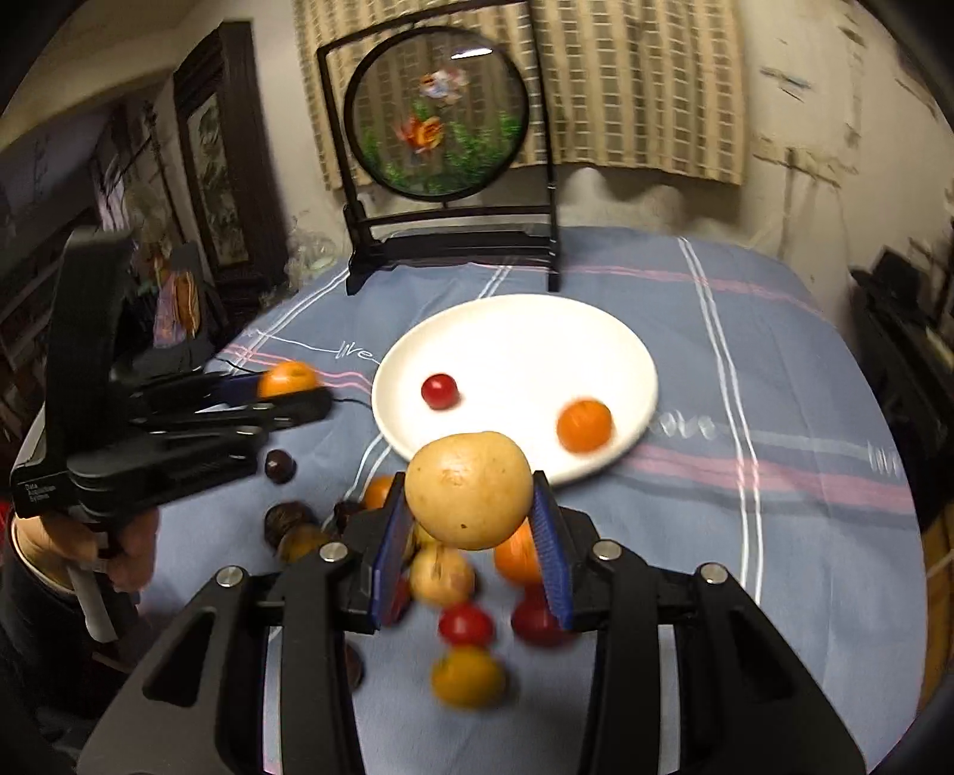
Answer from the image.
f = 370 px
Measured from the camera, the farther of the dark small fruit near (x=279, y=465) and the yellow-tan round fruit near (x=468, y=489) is the dark small fruit.
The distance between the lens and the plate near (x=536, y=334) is 392 millimetres.
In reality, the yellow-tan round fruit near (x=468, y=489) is 36 millimetres wide.
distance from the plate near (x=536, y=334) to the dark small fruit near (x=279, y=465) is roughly 292 millimetres
